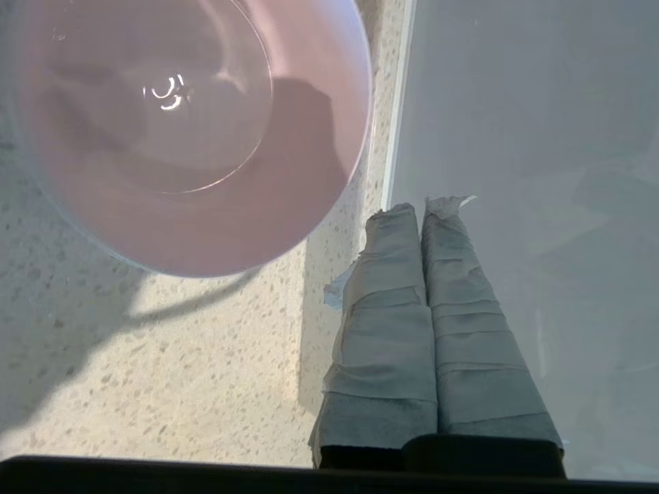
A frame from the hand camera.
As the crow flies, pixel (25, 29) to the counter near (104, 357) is 13.4cm.
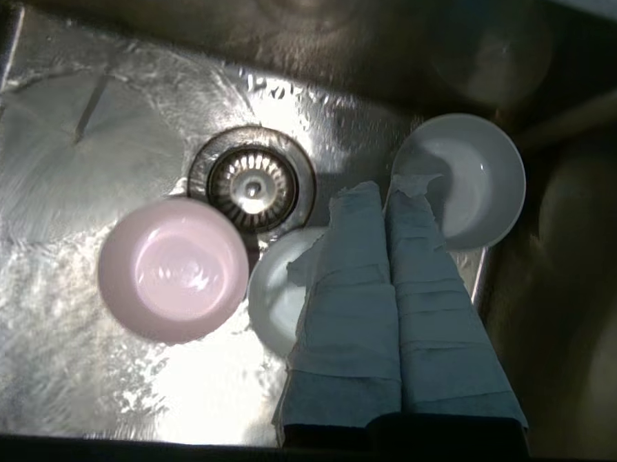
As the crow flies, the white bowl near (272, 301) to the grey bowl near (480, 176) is 23.1cm.
